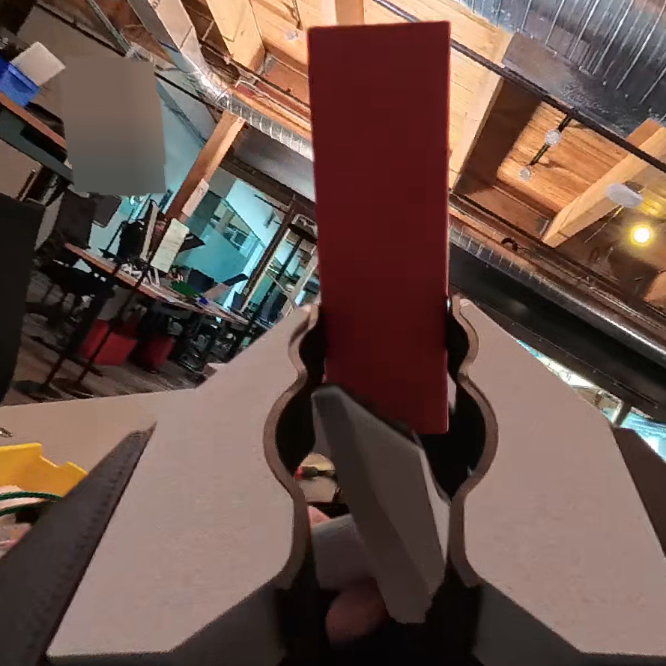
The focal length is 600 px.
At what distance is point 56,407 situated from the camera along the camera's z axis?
3.925 ft

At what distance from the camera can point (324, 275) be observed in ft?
0.448

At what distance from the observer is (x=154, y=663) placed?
64 mm

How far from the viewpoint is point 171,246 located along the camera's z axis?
3.856 meters

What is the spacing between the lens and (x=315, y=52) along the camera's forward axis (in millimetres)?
125

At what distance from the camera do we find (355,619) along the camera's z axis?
169 millimetres

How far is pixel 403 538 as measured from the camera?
129mm

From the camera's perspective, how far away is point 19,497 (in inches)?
20.77
